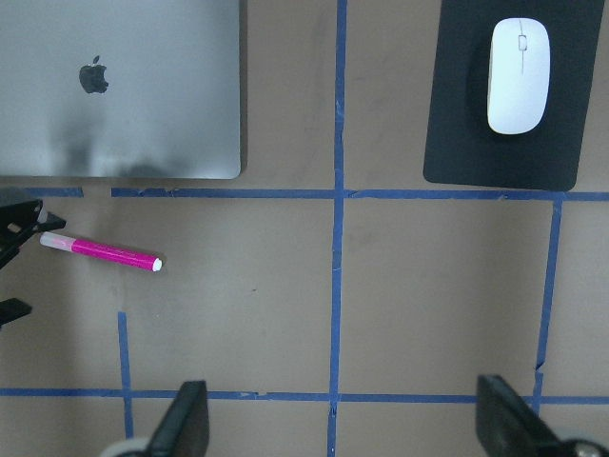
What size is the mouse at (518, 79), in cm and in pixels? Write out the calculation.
Physical size ≈ 11.3 cm
Opposite edges: (515, 134), (522, 18)
Size in the image = √((522 − 515)² + (134 − 18)²) = 116 px
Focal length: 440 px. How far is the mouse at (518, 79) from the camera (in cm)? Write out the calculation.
Depth = focal length × physical size ÷ size in the image = 440 × 11.3 ÷ 116 = 42.9 cm
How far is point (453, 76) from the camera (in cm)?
46.1
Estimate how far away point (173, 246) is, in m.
0.497
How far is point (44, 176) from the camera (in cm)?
48.7
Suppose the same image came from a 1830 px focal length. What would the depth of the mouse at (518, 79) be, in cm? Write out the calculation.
Depth = focal length × physical size ÷ size in the image = 1830 × 11.3 ÷ 116 = 178.3 cm
